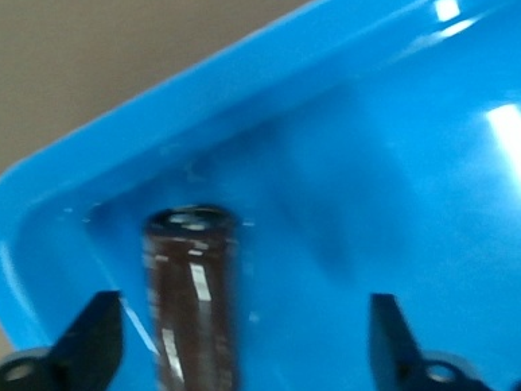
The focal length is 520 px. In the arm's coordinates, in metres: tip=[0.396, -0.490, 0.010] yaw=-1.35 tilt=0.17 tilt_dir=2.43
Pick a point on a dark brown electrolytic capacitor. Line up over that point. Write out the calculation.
Dark brown electrolytic capacitor: pixel (187, 239)
Going straight down, the gripper lands at: (244, 331)
Gap right in the image ≈ -0.011 m
Gap up in the image ≈ 0.038 m
Image right, in the arm's axes = (cos(yaw), sin(yaw)) = (cos(-1.35), sin(-1.35)) = (0.219, -0.976)
Image up, in the arm's axes = (-sin(yaw), cos(yaw)) = (0.976, 0.219)
Move = gap right * image right + gap up * image up = -0.011 * (0.219, -0.976) + 0.038 * (0.976, 0.219) = (0.035, 0.019) m
Goal = tip + move = (0.396, -0.490) + (0.035, 0.019) = (0.431, -0.471) m
Distance to move = sqrt(0.035^2 + 0.019^2) = 0.040 m
Lined up before moving (within 0.02 m)? 0.040 >= 0.02, so no
